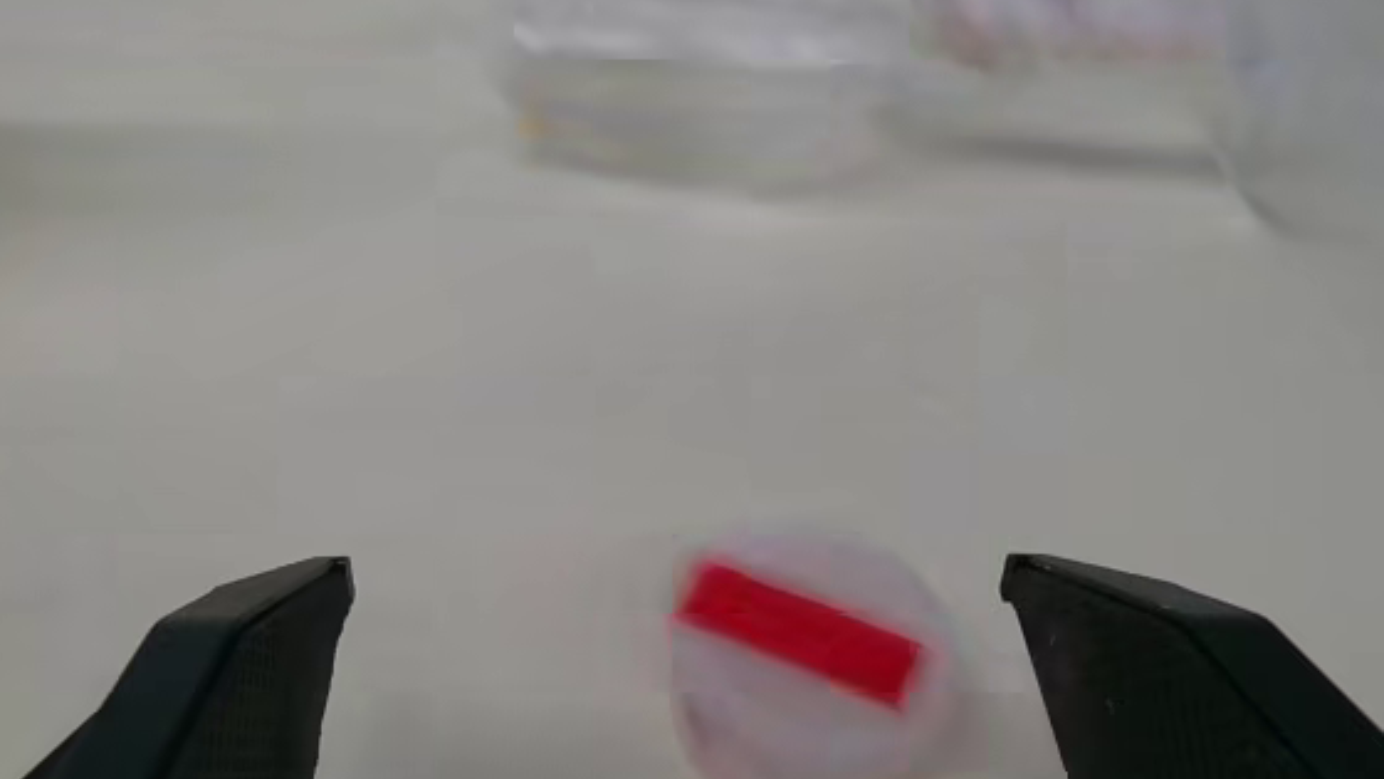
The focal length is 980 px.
(1) How long do you think the red strip seen at (737,607) is? (in cm)
Solution: 3.6 centimetres
